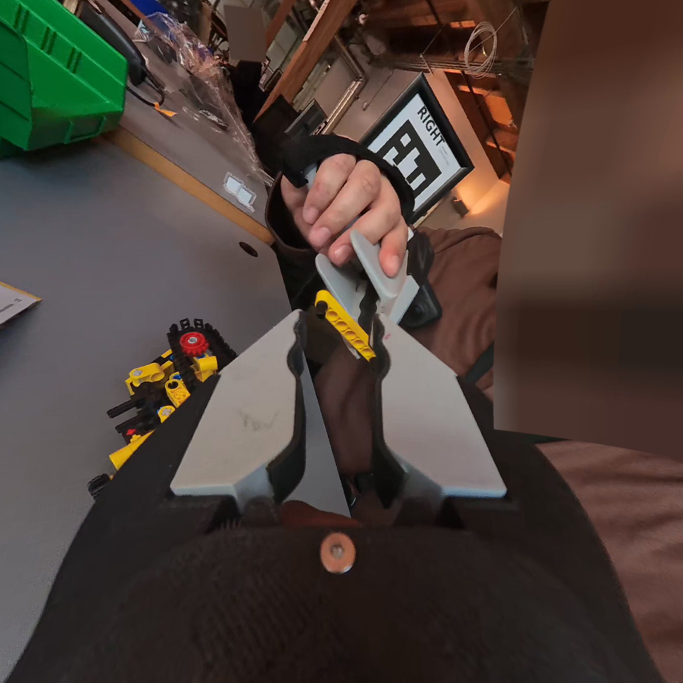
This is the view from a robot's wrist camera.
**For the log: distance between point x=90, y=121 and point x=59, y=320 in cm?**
~26.0 centimetres

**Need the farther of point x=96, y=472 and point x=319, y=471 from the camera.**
Point x=319, y=471 is further.

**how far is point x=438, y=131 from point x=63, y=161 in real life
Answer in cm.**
approx 71.4 centimetres

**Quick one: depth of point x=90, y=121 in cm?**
Approximately 31.5 centimetres.

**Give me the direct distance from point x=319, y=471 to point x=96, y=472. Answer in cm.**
Somewhere around 16.1 centimetres.

